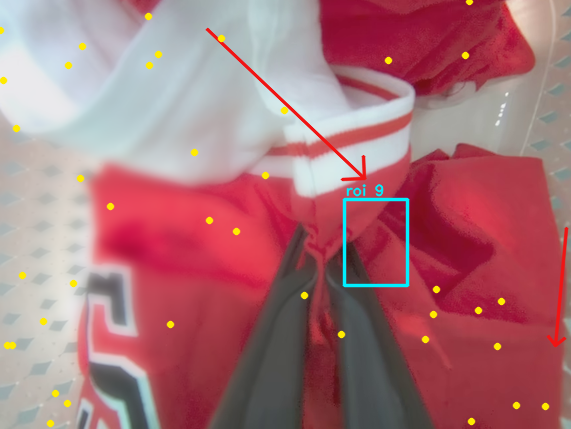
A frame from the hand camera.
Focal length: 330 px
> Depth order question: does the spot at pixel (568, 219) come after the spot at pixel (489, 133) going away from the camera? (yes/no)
No
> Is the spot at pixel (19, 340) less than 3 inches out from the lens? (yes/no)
No
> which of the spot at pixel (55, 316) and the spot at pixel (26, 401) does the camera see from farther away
It's the spot at pixel (55, 316).
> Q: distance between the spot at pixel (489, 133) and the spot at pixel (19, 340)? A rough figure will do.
9 inches
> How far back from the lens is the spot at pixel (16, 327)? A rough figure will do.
I'd say 5 inches.
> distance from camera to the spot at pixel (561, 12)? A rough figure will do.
That's 6 inches.
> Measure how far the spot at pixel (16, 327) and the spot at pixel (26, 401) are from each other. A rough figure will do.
They're about 1 inch apart.
